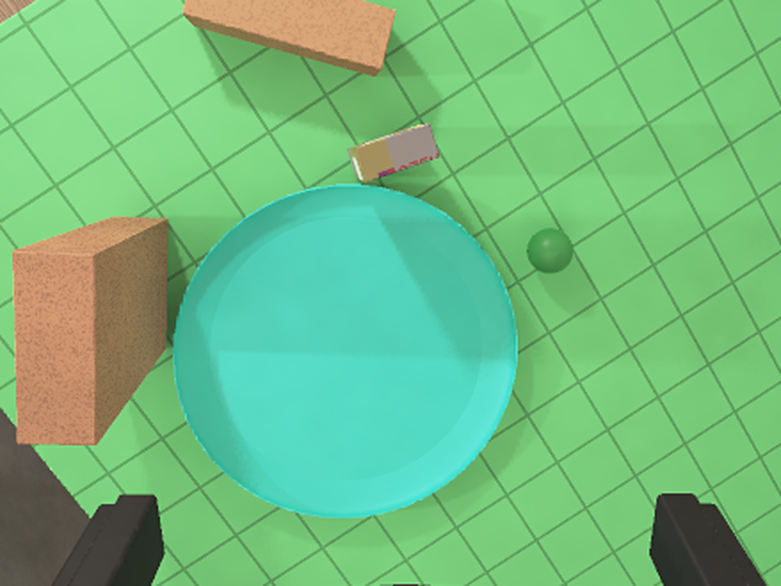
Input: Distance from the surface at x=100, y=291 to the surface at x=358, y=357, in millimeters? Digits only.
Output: 233
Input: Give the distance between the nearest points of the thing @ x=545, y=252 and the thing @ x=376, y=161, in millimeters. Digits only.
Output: 103
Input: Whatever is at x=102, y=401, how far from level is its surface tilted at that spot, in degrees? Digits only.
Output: 88
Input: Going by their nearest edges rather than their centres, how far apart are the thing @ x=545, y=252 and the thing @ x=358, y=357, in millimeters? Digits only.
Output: 24
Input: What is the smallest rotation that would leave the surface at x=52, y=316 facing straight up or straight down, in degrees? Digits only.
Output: 0
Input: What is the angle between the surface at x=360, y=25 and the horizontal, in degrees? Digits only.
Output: 0
